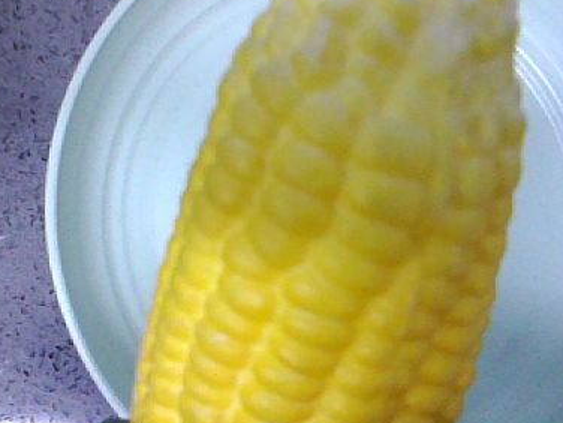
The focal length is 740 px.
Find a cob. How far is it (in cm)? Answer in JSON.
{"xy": [322, 314], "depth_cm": 8.4}
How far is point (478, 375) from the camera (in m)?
0.253
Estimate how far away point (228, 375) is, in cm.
8.9
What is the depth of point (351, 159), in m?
0.078
